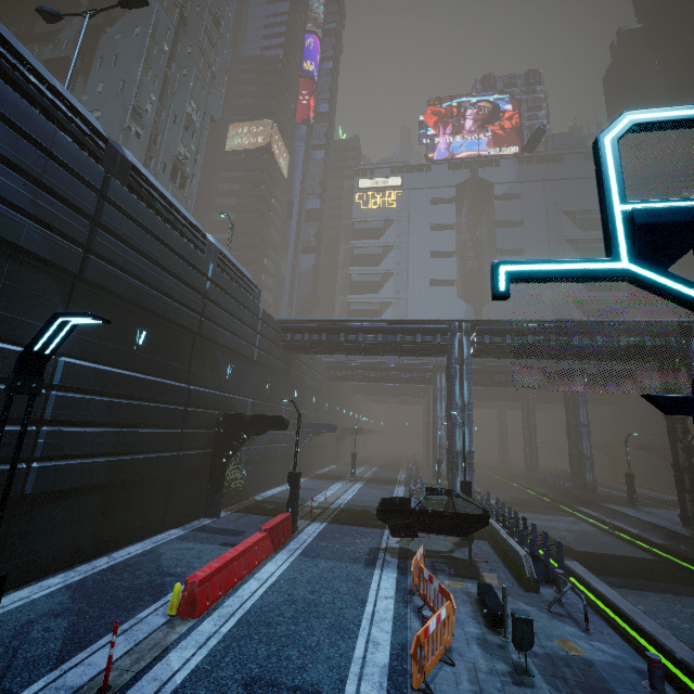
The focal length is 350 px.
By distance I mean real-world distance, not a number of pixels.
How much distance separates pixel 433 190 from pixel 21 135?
7340cm

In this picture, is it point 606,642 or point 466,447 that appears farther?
point 466,447

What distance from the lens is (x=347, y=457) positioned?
185ft

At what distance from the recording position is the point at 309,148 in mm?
73312

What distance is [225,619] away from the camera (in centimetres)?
802

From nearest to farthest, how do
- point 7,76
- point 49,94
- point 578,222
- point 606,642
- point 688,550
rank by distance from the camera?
1. point 606,642
2. point 7,76
3. point 49,94
4. point 688,550
5. point 578,222

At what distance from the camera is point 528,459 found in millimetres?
48688

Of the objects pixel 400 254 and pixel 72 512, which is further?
pixel 400 254

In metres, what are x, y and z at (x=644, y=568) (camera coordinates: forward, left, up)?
(16.53, -14.18, -10.56)

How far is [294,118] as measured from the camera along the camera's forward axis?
6969 cm

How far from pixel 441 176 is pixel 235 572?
3095 inches

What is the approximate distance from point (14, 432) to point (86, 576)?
4.60m

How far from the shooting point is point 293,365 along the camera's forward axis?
1133 inches

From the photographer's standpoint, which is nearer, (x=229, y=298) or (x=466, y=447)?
(x=229, y=298)

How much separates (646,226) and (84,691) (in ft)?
31.2

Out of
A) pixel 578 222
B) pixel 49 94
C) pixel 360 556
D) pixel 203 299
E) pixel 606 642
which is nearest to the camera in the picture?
pixel 606 642

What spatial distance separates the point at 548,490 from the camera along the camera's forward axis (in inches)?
1465

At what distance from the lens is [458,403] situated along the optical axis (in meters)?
22.4

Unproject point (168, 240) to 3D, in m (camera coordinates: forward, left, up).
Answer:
(13.78, 7.08, 4.24)

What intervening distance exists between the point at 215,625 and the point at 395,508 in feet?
21.8

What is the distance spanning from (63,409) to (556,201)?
8015 centimetres

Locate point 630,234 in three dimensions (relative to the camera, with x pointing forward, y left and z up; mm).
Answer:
(2131, -1741, 689)

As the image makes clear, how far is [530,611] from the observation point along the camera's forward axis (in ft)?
30.7
